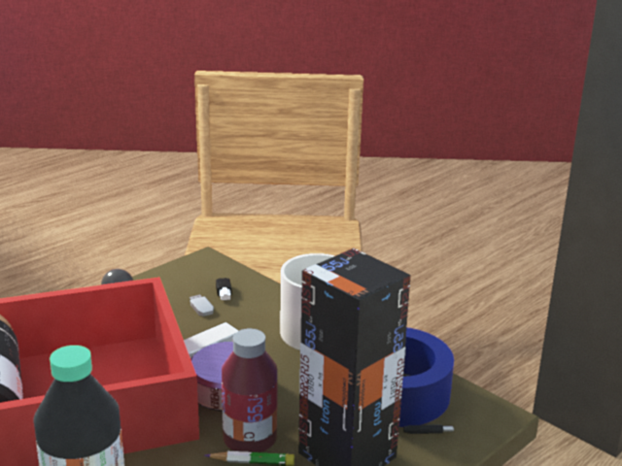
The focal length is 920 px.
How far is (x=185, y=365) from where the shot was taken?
0.882m

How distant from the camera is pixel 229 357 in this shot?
2.829 ft

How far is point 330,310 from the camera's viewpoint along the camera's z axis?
78.2cm

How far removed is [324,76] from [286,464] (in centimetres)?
155.5

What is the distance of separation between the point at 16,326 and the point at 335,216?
1527 millimetres

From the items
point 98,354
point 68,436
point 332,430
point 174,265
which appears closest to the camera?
point 68,436

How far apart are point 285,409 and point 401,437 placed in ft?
0.408

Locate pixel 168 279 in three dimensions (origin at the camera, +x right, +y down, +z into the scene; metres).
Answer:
(-0.183, 0.059, 1.187)

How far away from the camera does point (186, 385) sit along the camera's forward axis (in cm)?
86.9

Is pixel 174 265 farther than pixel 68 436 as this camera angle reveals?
Yes

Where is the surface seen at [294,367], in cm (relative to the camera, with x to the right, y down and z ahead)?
(-1.8, 14.8, 101.4)

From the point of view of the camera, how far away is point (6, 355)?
892 millimetres

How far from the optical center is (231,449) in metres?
0.887

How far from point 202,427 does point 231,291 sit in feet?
0.864

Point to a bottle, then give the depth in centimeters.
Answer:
(249, 394), 85.2 centimeters

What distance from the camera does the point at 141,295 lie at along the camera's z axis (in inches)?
40.52

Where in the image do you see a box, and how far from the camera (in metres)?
(352, 360), 0.781 metres

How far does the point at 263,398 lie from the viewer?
85.9 centimetres

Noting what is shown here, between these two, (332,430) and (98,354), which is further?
(98,354)
